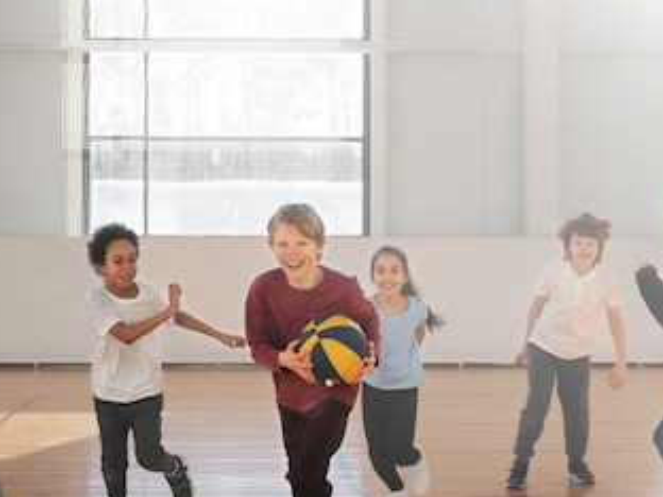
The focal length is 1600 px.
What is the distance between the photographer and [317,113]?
16.7m

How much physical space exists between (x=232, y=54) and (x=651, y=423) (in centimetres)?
736

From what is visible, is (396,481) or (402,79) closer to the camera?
(396,481)

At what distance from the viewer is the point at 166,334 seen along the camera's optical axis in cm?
1642

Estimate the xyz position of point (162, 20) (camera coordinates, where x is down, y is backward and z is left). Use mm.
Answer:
(-2351, -16692, 1731)

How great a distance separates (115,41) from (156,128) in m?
0.97

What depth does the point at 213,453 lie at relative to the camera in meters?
9.48

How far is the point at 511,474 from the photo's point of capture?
7.98 metres

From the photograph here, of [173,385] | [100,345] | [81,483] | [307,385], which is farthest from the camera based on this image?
[173,385]

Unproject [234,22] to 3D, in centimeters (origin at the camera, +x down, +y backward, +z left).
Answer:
(-233, -1666, 99)

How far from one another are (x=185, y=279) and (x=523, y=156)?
3676 mm

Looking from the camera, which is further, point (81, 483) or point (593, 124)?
point (593, 124)

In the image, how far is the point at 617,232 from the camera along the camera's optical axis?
650 inches

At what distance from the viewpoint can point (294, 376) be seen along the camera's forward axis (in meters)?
5.46

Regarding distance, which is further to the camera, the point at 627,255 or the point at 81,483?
the point at 627,255

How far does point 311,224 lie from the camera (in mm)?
5354

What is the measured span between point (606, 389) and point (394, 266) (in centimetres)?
710

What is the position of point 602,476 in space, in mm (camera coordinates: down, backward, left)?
(1202, -8292, -1423)

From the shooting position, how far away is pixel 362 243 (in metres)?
16.1

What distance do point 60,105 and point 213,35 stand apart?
5.64ft

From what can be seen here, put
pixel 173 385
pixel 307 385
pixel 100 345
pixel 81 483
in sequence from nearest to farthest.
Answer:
pixel 307 385 → pixel 100 345 → pixel 81 483 → pixel 173 385

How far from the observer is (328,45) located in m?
16.5

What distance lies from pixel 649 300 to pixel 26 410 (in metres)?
7.57
